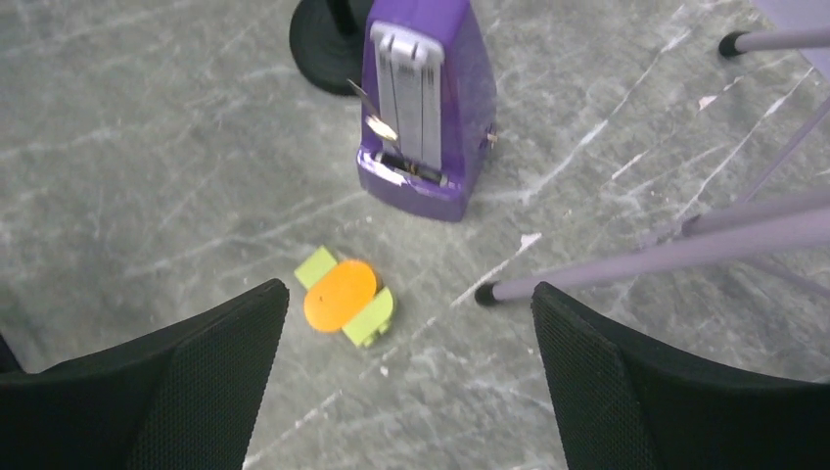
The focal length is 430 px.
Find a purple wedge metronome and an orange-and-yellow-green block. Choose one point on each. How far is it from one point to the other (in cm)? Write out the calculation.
Purple wedge metronome: pixel (428, 72), depth ~ 18.9 cm
Orange-and-yellow-green block: pixel (349, 303), depth ~ 32.9 cm
Offset across the image ~ 13.9 cm
Depth offset = 32.9 - 18.9 = 14.0 cm
Distance = sqrt(offset across the image**2 + depth offset**2) = sqrt(13.9**2 + 14.0**2) = 19.7 cm
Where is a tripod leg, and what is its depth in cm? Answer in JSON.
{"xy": [800, 230], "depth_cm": 15.3}
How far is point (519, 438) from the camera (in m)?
0.34
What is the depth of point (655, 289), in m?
0.35
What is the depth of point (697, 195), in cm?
35.5
